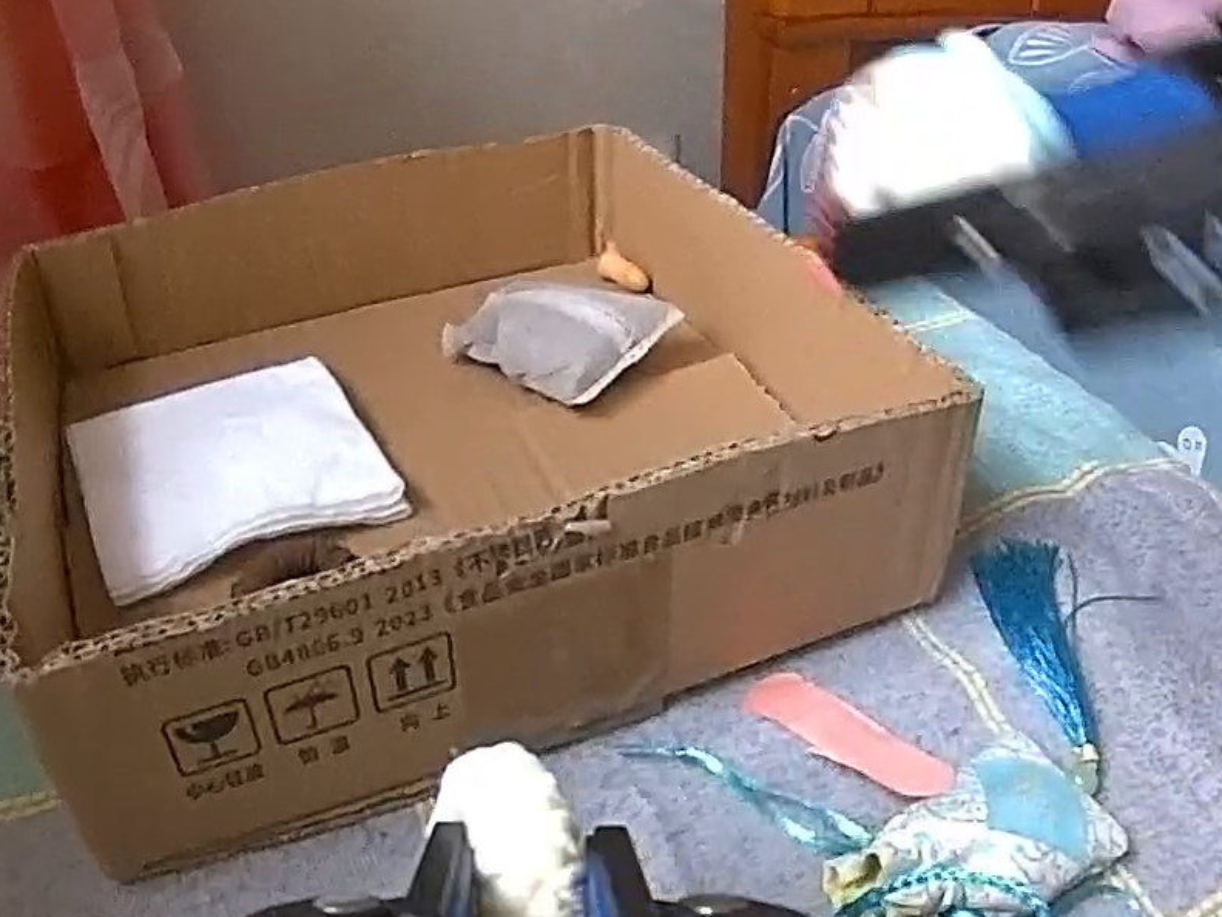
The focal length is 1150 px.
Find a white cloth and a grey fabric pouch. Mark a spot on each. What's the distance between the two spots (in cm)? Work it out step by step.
White cloth: pixel (224, 465), depth: about 35.7 cm
Grey fabric pouch: pixel (567, 338), depth: about 38.8 cm
Gap in the image plane: about 11.9 cm
Depth gap = 38.8 - 35.7 = 3.1 cm
Total distance = sqrt(gap in the image plane^2 + depth gap^2) = sqrt(11.9^2 + 3.1^2) = 12.3 cm
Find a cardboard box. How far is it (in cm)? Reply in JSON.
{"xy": [756, 493], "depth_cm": 27.3}
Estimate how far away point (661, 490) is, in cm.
26.0
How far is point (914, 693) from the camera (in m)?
0.311
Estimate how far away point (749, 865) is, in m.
0.272
